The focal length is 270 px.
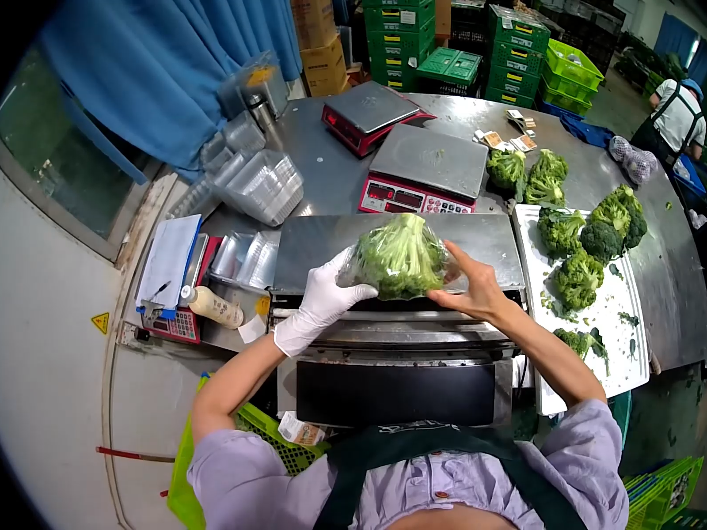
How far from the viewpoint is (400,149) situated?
2.266ft

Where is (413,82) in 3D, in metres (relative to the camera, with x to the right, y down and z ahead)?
(0.406, -1.344, 1.630)

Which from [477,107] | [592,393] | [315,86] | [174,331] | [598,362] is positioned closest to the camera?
[592,393]

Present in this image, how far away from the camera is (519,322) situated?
1.053 feet

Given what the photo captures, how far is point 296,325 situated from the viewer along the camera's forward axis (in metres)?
0.354

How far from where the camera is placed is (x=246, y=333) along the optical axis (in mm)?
645

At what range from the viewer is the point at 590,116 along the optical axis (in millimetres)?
1565

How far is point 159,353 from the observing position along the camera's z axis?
79.1cm

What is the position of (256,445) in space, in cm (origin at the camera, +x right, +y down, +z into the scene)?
(-11.9, 21.0, 25.4)

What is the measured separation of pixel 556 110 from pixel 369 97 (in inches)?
61.73

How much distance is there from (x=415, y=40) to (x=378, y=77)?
18.17 inches

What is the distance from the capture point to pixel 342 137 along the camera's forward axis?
0.857 meters

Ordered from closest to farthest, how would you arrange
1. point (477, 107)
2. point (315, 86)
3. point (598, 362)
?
point (598, 362)
point (477, 107)
point (315, 86)

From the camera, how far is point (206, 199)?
2.701 feet

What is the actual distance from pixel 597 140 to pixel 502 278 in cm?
99.2

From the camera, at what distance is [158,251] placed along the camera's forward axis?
70.0 cm

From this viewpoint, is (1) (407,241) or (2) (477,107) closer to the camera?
(1) (407,241)

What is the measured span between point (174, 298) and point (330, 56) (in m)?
1.671

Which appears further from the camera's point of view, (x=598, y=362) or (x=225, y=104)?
(x=225, y=104)

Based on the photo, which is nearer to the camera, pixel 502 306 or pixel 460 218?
pixel 502 306

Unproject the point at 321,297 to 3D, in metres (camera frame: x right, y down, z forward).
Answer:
(-0.042, 0.043, 0.354)

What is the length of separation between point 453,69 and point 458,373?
189.4 cm

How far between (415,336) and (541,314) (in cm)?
34.1
